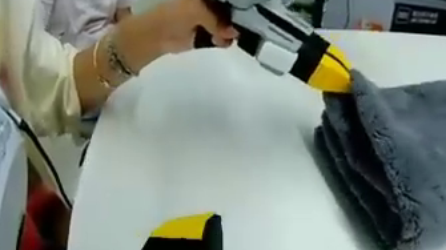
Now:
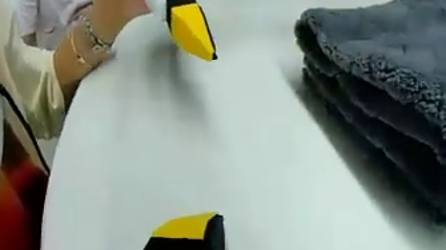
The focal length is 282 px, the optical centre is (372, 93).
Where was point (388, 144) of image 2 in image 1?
[361, 193]
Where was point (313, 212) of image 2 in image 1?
[307, 237]
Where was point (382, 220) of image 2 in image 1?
[355, 247]
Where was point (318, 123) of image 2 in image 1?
[314, 175]
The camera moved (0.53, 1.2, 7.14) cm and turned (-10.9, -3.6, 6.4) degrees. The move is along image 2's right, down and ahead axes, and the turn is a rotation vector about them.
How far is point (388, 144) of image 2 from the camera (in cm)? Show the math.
Match in image 1: (361, 193)
Lens distortion: too large to triangulate
Depth: about 15.2 cm
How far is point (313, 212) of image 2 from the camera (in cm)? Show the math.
Match in image 1: (307, 237)
Lens distortion: too large to triangulate
Depth: about 13.7 cm
